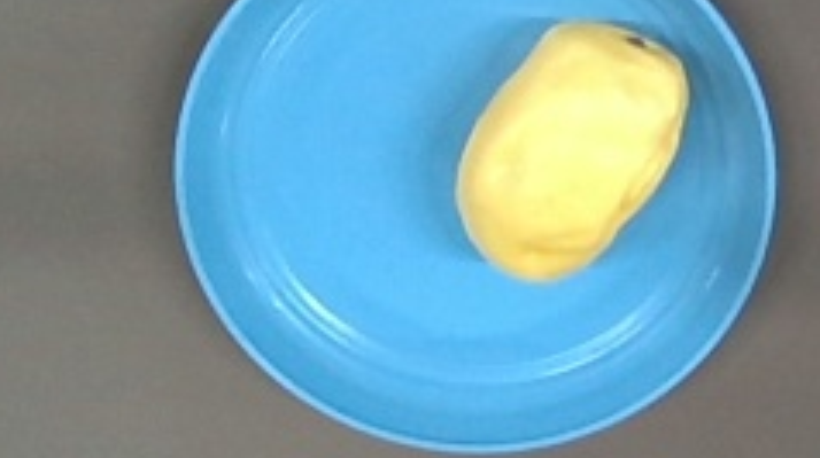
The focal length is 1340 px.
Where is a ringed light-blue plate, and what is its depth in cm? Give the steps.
Position in the image: (356, 63)
Edges: (177, 173), (773, 173)
Size in pixels = 773 − 177 = 596 px
Physical size ≈ 19.9 cm
Distance from the camera = focal length × physical size ÷ size in pixels = 1340 × 19.9 ÷ 596 = 44.7 cm
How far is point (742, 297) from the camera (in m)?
0.458
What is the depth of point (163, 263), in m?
0.475
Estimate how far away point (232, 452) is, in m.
0.503
